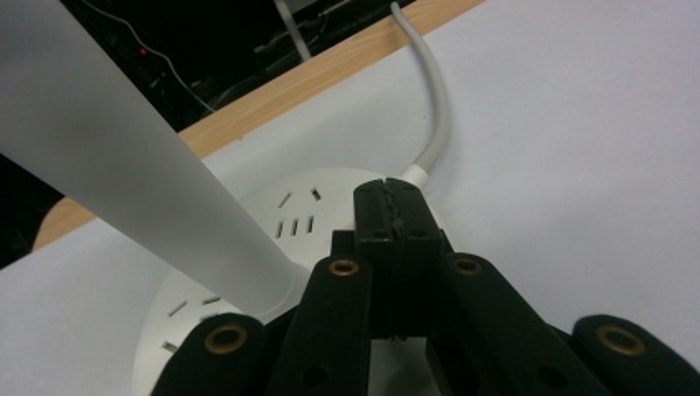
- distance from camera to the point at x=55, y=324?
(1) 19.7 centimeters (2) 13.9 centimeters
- (1)
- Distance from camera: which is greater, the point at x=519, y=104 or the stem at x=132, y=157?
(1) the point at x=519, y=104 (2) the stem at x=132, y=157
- (1)
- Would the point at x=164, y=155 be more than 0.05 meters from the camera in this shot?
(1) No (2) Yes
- (2)
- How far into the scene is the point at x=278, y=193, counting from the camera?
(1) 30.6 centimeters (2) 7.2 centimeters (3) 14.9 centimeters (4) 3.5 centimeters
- (3)
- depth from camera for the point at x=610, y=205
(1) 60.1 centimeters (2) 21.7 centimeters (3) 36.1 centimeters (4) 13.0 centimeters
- (4)
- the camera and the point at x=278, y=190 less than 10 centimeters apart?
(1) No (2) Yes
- (1)
